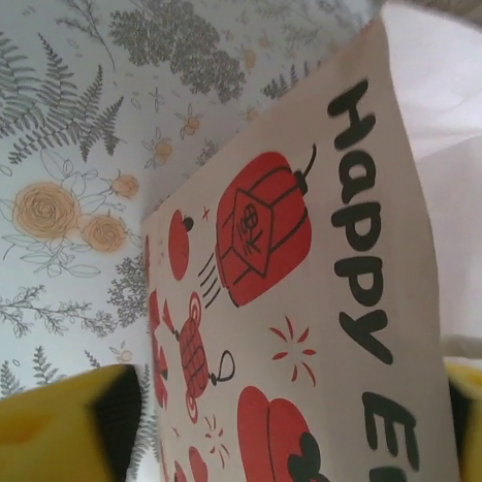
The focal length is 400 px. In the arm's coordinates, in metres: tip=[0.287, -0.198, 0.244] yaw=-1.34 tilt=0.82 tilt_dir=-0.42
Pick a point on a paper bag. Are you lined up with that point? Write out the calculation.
Paper bag: at (292, 270)
Spot straight below the gripper: (104, 332)
Offset right in the picture ~ 0.005 m
Offset up in the picture ~ 0.027 m
Picture right, in the arm's axes = (cos(yaw), sin(yaw)) = (cos(-1.34), sin(-1.34)) = (0.229, -0.973)
Picture up, in the arm's axes = (-sin(yaw), cos(yaw)) = (0.973, 0.229)
Move = offset right * picture right + offset up * picture up = 0.005 * (0.229, -0.973) + 0.027 * (0.973, 0.229) = (0.027, 0.001) m
New position = tip + move = (0.287, -0.198) + (0.027, 0.001) = (0.314, -0.197) m
Length of the move = sqrt(0.027**2 + 0.001**2) = 0.027 m
Lined up (within 0.02 m)? 0.027 >= 0.02, so no
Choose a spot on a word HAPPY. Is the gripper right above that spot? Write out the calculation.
Word HAPPY: at (356, 164)
Spot straight below the gripper: (104, 332)
Offset right in the picture ~ 0.003 m
Offset up in the picture ~ 0.046 m
Picture right, in the arm's axes = (cos(yaw), sin(yaw)) = (cos(-1.34), sin(-1.34)) = (0.229, -0.973)
Picture up, in the arm's axes = (-sin(yaw), cos(yaw)) = (0.973, 0.229)
Move = offset right * picture right + offset up * picture up = 0.003 * (0.229, -0.973) + 0.046 * (0.973, 0.229) = (0.045, 0.008) m
New position = tip + move = (0.287, -0.198) + (0.045, 0.008) = (0.332, -0.190) m
Length of the move = sqrt(0.045**2 + 0.008**2) = 0.046 m
Lined up (within 0.02 m)? 0.046 >= 0.02, so no
